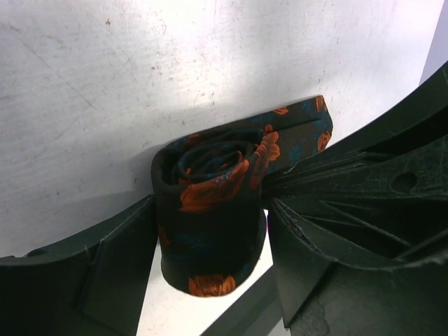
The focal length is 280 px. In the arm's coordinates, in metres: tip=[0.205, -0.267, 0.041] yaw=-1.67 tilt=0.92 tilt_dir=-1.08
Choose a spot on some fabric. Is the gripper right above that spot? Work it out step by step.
Fabric: pixel (207, 175)
Spot straight below the gripper: (213, 202)
Error right in the image ≈ -0.015 m
Error up in the image ≈ 0.025 m
Image right, in the arm's axes = (cos(yaw), sin(yaw)) = (cos(-1.67), sin(-1.67)) = (-0.099, -0.995)
Image up, in the arm's axes = (-sin(yaw), cos(yaw)) = (0.995, -0.099)
Move = error right · image right + error up · image up = -0.015 · (-0.099, -0.995) + 0.025 · (0.995, -0.099) = (0.026, 0.012) m
New position = tip + move = (0.205, -0.267) + (0.026, 0.012) = (0.231, -0.255) m
Distance to move = √(0.026² + 0.012²) = 0.029 m
Lined up (within 0.02 m)? 0.029 ≥ 0.02, so no
